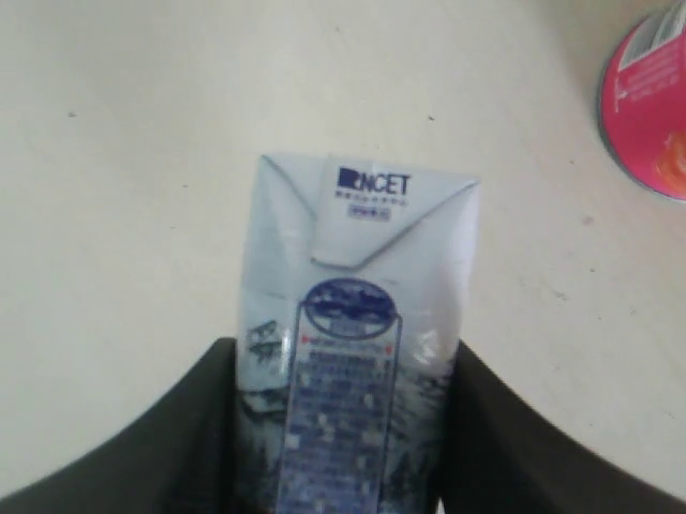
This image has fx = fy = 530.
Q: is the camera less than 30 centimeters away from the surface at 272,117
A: yes
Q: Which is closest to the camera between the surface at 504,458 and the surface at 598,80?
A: the surface at 504,458
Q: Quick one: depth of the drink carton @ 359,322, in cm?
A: 8.9 centimeters
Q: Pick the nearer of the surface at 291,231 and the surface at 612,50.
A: the surface at 291,231
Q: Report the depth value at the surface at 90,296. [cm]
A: 19.5 centimeters
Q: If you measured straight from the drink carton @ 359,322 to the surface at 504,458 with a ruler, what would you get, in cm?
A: 3.0 centimeters
